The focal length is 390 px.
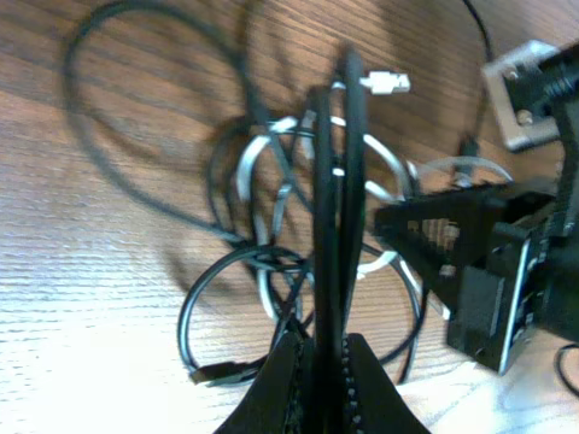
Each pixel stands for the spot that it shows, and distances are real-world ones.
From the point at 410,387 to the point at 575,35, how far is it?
38.5cm

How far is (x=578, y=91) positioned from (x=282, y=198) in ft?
0.521

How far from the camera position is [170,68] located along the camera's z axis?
20.5cm

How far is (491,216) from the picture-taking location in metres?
0.155

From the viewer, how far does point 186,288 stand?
0.737ft

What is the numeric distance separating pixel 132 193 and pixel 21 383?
103 millimetres

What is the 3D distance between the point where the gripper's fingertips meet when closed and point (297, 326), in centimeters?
14.9

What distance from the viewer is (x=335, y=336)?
0.080 metres

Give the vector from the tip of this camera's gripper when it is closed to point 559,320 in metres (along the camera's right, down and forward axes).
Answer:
(0.100, 0.007, 0.051)

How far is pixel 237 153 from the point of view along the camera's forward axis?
228 millimetres

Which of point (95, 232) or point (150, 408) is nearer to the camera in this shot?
point (95, 232)

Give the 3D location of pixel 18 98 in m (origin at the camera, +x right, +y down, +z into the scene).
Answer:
(-0.116, -0.051, 0.179)

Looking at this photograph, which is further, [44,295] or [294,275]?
[294,275]

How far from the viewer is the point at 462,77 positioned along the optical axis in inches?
11.95

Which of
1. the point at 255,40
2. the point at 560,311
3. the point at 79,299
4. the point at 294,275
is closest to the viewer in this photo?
the point at 560,311

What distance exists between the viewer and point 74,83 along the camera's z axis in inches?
7.38

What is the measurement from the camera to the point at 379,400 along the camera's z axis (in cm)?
6.2

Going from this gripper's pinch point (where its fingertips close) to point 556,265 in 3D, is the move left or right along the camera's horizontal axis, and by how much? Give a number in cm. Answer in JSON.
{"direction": "right", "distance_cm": 9.8}

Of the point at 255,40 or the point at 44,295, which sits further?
the point at 255,40

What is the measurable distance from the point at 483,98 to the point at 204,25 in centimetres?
23.6

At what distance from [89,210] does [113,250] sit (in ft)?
0.075

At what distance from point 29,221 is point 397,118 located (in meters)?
0.228

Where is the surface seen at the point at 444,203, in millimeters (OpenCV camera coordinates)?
(72, -6, 177)

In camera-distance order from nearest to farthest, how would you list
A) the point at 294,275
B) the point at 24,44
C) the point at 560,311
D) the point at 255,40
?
1. the point at 560,311
2. the point at 24,44
3. the point at 255,40
4. the point at 294,275

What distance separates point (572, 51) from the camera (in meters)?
0.140

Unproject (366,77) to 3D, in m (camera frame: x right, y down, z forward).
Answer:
(0.052, -0.094, 0.261)

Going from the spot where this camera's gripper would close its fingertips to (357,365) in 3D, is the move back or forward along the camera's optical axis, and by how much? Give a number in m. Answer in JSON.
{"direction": "back", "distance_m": 0.021}
